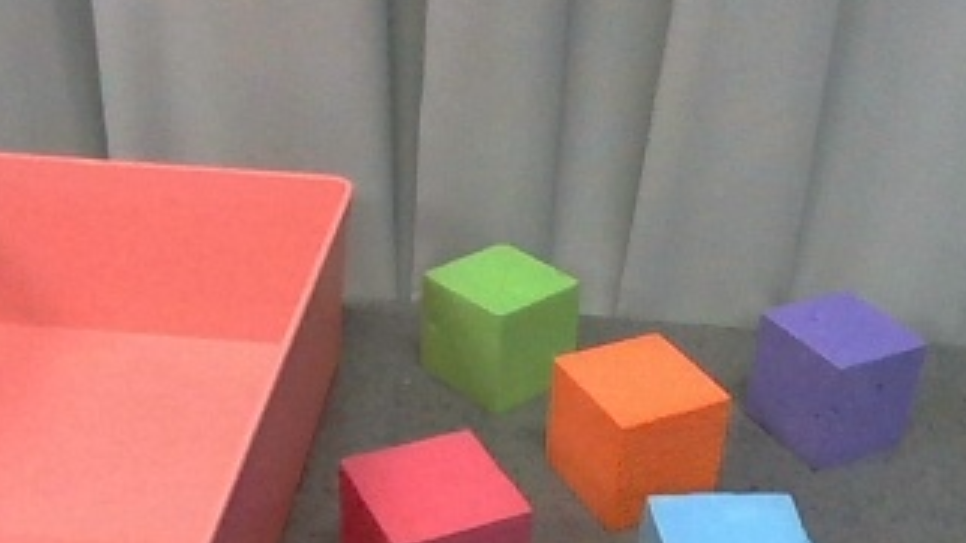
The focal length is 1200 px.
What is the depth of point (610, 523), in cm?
54.9
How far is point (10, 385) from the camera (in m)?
0.622
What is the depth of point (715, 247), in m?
0.696
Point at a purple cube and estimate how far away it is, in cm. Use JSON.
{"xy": [838, 367], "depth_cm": 56.8}
